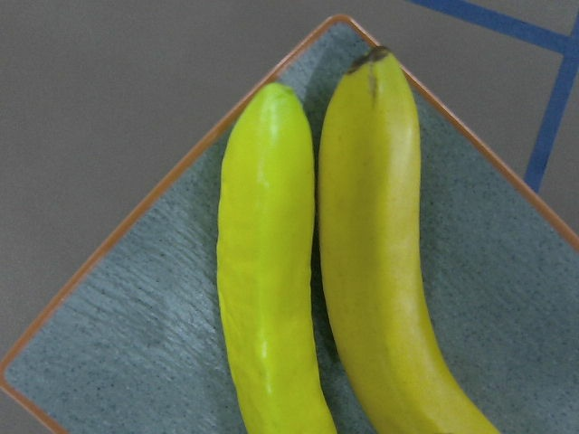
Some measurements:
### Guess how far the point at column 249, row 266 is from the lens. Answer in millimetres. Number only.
160

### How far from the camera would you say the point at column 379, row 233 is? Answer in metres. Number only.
0.158

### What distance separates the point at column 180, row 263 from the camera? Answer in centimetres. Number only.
18.2

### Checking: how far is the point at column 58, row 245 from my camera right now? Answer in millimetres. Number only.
234

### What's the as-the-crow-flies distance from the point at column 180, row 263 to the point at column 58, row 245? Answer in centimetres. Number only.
9.7

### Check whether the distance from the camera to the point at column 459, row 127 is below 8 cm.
no

